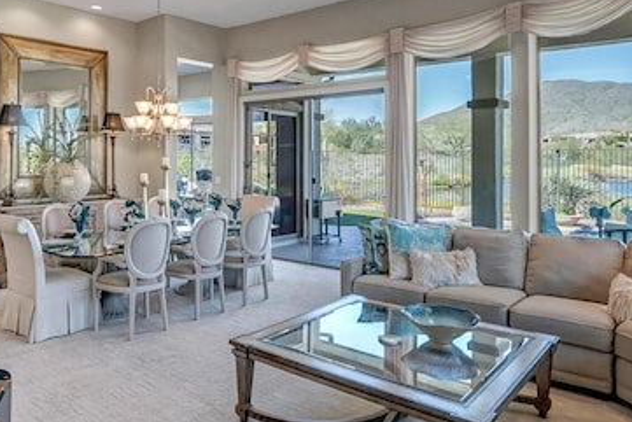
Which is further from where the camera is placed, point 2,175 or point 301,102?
point 301,102

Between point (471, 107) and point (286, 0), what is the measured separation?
2630 millimetres

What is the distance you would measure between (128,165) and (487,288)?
4921 millimetres

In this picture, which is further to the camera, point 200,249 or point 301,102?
point 301,102

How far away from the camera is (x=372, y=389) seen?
239 centimetres

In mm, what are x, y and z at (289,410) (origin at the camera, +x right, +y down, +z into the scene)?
(-179, 1130, 3078)

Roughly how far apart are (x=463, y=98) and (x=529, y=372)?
3927mm

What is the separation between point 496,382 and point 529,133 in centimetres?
353

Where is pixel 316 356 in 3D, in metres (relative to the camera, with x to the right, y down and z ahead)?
(-0.02, 0.72, 2.71)

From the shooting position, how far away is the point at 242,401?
2.88m

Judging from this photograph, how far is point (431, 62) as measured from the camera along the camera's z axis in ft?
20.2

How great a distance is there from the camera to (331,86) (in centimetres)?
681

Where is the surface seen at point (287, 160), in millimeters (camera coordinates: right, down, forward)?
(-470, -804, 7852)

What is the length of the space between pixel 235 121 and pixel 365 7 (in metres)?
2.47

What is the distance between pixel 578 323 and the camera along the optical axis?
3.60 metres

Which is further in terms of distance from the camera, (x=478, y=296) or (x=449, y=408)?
(x=478, y=296)

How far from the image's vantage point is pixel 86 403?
2.97 meters

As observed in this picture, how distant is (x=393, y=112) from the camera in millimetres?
6174

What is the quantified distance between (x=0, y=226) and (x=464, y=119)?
191 inches

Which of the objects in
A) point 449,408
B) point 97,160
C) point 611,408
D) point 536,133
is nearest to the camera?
point 449,408

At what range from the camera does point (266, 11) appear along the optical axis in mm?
6777

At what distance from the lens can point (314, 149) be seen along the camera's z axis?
7524 mm

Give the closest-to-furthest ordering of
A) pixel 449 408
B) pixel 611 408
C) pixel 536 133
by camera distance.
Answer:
pixel 449 408
pixel 611 408
pixel 536 133
